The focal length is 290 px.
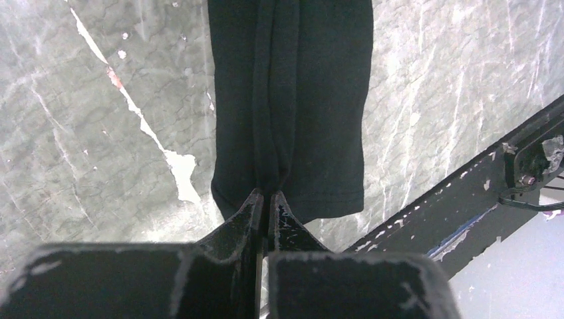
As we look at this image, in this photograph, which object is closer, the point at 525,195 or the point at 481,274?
the point at 525,195

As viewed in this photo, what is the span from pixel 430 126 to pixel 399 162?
4.0 cm

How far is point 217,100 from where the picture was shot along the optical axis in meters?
0.16

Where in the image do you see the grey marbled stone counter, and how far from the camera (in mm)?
(80, 167), 146 mm

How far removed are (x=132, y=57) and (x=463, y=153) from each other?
27.3cm

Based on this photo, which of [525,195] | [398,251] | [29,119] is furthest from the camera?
[525,195]

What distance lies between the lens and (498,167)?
290 mm

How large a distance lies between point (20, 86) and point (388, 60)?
0.689ft

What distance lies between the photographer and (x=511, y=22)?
0.783 feet

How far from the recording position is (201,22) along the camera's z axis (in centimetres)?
14.9

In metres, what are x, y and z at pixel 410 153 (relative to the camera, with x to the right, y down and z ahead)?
(0.106, -0.007, 0.235)

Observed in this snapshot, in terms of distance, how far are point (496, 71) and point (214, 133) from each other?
0.25m

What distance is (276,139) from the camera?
17.5cm

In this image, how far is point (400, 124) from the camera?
0.22 m

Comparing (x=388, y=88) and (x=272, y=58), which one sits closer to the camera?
(x=272, y=58)

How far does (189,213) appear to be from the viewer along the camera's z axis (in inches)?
6.91

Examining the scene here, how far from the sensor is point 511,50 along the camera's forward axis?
24.8 centimetres

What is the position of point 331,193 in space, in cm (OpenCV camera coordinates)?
(3.6, 2.3, 20.4)

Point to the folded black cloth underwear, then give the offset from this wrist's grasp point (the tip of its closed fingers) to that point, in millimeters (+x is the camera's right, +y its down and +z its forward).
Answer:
(293, 100), offset (14, -54, 24)
